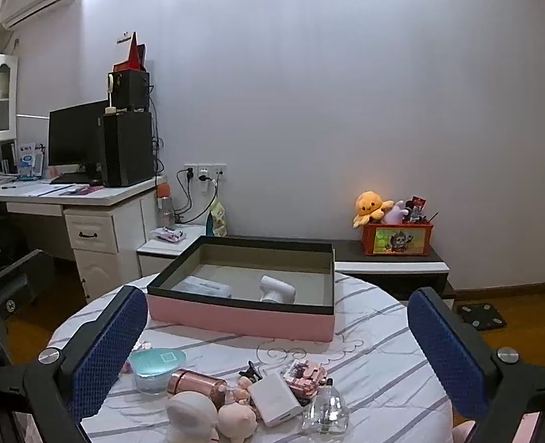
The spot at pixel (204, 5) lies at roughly 1.37 m from the camera.
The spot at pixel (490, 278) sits 1.56 m from the camera.
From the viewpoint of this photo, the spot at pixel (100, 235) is 1.22 m away.
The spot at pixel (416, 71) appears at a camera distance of 1.32 m.
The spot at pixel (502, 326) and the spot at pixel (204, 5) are 2.39 m apart.
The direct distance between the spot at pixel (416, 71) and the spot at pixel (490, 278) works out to 1.30 m.
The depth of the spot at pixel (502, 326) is 1.29 m.
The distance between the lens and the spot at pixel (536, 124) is 1.26 m.
